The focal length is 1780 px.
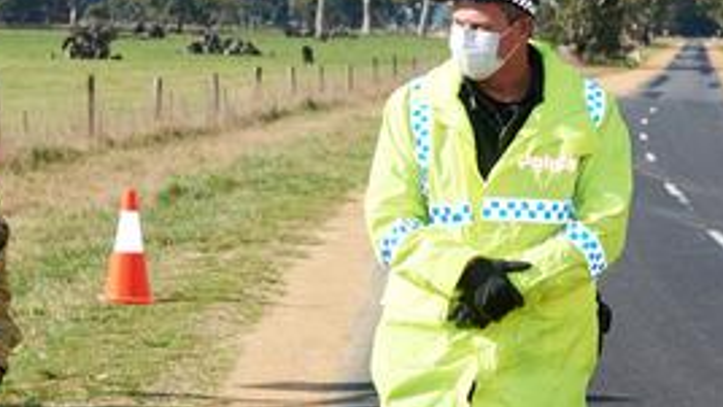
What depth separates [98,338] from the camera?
11.9 meters

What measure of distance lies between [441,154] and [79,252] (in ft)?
39.9

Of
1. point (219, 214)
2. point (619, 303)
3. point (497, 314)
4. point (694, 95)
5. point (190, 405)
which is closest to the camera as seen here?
point (497, 314)

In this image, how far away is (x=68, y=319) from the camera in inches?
495

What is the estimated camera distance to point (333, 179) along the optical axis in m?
25.8

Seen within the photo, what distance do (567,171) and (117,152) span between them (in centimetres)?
2366

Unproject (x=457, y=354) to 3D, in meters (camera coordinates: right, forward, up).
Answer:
(0.24, 4.52, -0.38)

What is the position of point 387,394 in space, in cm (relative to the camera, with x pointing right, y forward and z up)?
(7, 461, -50)

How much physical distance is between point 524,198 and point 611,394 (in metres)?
6.05

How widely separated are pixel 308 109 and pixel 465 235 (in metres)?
39.6

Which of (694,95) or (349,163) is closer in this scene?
(349,163)

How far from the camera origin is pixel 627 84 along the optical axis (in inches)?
2780

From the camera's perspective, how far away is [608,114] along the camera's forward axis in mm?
4759

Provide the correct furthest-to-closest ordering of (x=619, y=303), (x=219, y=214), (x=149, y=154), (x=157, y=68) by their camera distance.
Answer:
(x=157, y=68) > (x=149, y=154) > (x=219, y=214) > (x=619, y=303)

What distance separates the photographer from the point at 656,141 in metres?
36.9

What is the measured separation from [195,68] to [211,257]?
6261 centimetres

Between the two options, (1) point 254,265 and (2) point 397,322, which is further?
(1) point 254,265

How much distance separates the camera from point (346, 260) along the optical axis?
17.1 m

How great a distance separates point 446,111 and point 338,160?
81.1 feet

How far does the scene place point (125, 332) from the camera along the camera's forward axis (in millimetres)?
12142

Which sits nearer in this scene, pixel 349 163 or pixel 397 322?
pixel 397 322

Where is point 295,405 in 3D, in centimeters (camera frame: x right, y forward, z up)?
(-37, 1000, -114)

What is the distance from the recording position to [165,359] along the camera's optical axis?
11.2m
